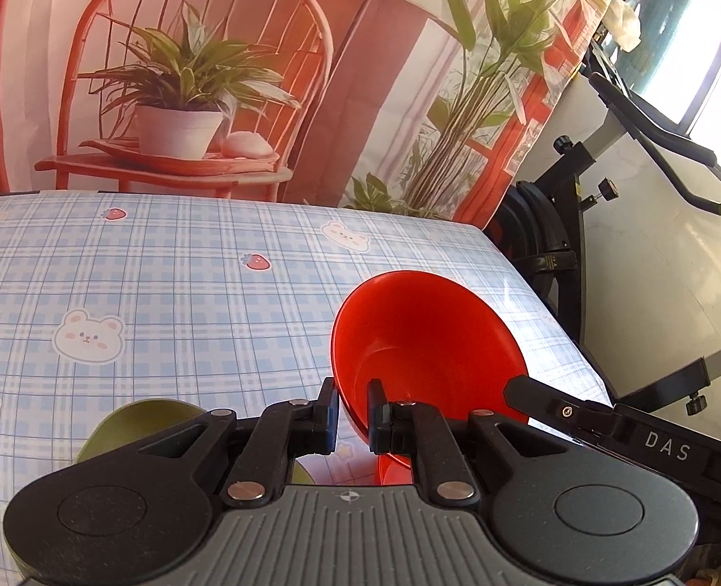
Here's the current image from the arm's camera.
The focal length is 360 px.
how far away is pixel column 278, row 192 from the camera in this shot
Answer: ~62.4 cm
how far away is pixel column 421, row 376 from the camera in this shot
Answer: ~20.3 cm
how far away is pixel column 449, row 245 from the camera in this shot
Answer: ~55.2 cm
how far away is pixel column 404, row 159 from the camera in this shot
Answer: ~66.0 cm
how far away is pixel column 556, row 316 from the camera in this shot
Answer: ~82.5 cm
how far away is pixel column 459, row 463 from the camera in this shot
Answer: ~6.6 cm
